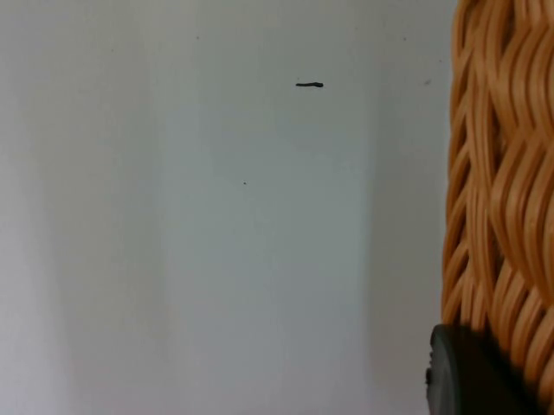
Q: camera distance: the spot at <67, 66> less than the spot at <280, 72>?
(A) Yes
(B) No
A: A
Q: Range to the spot at <216, 328>?
(A) 447 mm
(B) 268 mm
A: B
Q: Using depth, how far is the spot at <216, 328> from the spot at <437, 309>?
(A) 87 mm
(B) 139 mm
A: B
Q: In this picture, how far from the camera is the spot at <437, 309>?
(A) 323 mm
(B) 124 mm
(C) 200 mm
(D) 77 mm
A: A
